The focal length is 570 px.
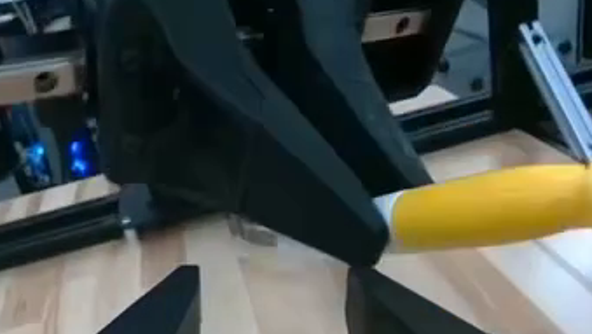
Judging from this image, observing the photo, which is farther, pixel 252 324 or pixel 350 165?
pixel 252 324

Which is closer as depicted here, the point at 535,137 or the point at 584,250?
the point at 584,250

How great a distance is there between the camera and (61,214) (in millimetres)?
595

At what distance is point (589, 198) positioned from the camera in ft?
0.271

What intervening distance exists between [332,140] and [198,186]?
0.117 ft

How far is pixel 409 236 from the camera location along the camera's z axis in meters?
0.106

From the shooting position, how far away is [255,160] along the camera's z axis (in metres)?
0.125

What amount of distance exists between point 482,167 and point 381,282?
490mm

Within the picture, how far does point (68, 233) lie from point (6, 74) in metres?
0.464

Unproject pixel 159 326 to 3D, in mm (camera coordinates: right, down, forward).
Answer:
(-19, 22, 75)

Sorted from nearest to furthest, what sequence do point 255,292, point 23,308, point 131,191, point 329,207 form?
point 329,207 → point 255,292 → point 23,308 → point 131,191

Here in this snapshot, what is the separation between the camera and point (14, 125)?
0.150 m

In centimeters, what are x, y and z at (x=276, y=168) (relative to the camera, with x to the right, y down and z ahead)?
(-0.5, 0.1, 12.2)

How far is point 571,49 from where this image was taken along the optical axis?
119.32 inches

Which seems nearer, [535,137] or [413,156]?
[413,156]

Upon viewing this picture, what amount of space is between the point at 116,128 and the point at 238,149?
0.034 m

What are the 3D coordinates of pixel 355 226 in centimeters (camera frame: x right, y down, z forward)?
(1.1, 1.2, 11.1)

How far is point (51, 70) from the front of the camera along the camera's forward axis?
0.137 meters

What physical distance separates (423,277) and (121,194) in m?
0.330

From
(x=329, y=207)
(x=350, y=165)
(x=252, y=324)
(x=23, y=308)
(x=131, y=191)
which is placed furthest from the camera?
(x=131, y=191)

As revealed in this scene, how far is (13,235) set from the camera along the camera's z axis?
0.580 metres

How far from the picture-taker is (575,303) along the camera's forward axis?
37.8 centimetres

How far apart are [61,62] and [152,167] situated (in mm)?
35
